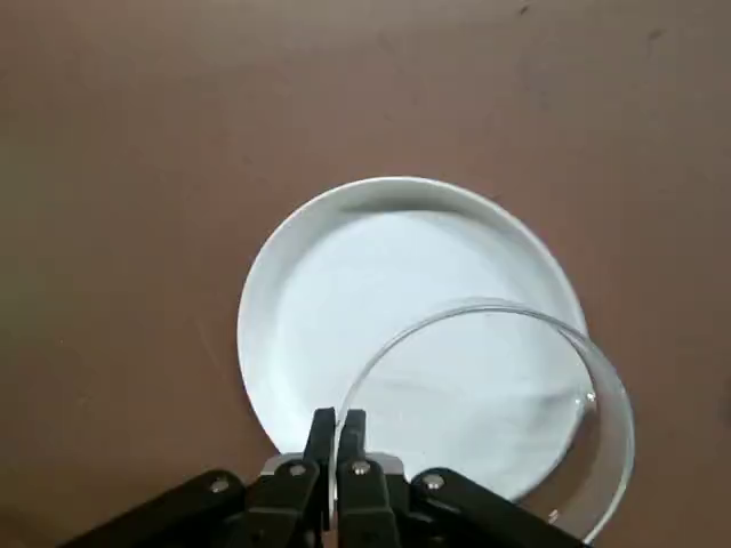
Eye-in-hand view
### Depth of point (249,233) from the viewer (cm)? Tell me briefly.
In camera coordinates, point (249,233) has a depth of 26.8 centimetres.

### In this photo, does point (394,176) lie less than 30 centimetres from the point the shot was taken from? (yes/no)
yes

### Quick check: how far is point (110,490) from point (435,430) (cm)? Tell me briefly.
Between point (110,490) and point (435,430), the distance is 26.8 centimetres.

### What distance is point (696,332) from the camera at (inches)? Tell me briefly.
In this image, the depth of point (696,332) is roughly 8.0 inches.

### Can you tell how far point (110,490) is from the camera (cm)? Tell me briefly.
In this image, the depth of point (110,490) is roughly 34.0 centimetres.

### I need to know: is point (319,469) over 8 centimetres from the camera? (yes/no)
yes

